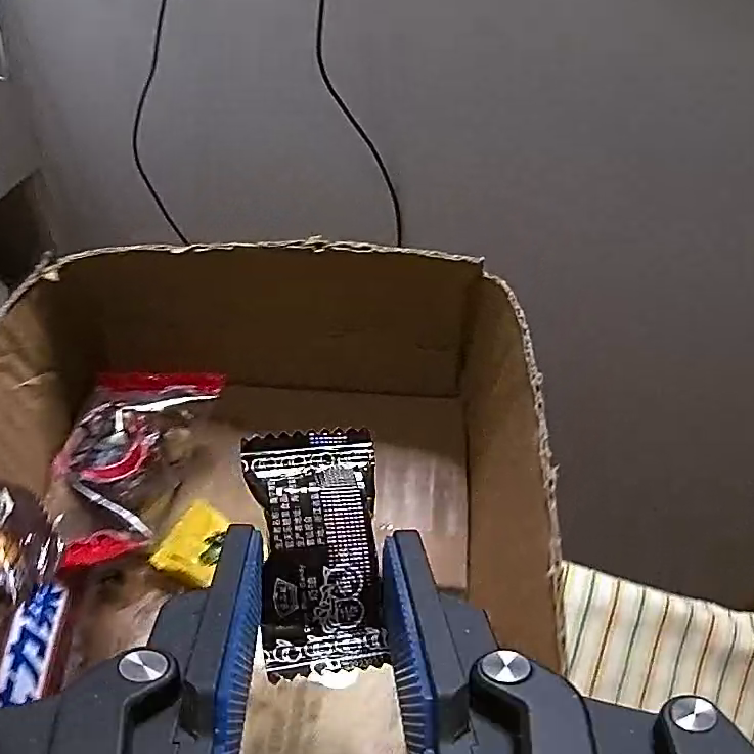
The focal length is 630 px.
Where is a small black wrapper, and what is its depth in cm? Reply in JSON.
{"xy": [313, 482], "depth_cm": 12.6}
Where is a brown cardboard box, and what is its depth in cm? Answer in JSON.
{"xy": [404, 344], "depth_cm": 22.5}
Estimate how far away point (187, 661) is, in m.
0.080
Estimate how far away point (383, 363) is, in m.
0.232
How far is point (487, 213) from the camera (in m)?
0.447
